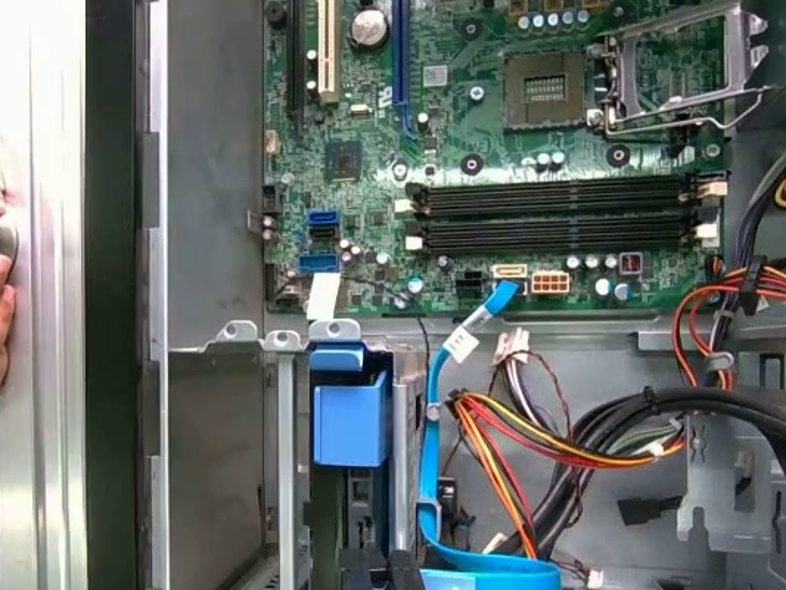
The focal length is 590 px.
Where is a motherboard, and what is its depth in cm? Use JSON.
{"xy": [465, 139], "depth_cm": 31.8}
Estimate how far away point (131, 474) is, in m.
0.189
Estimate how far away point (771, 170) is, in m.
0.280
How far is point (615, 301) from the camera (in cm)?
30.1
